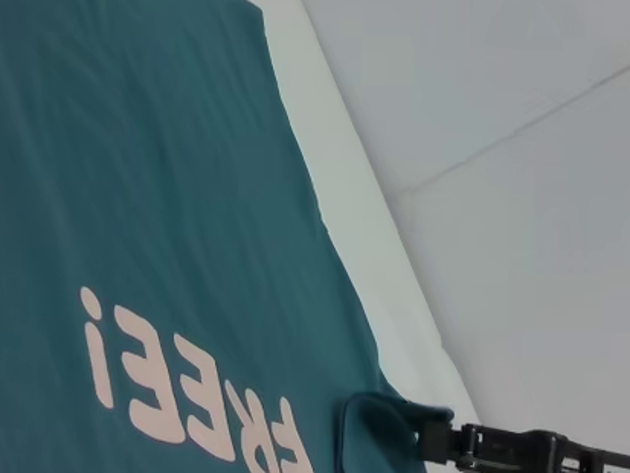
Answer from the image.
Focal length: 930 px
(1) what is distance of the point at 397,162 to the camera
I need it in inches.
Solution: about 42.2 inches
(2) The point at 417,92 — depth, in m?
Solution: about 1.089 meters
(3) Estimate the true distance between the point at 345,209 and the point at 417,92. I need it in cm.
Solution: about 30.2 centimeters
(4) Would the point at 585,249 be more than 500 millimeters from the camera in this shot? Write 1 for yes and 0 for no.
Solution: 1
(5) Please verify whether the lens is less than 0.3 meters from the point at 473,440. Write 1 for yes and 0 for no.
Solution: 0
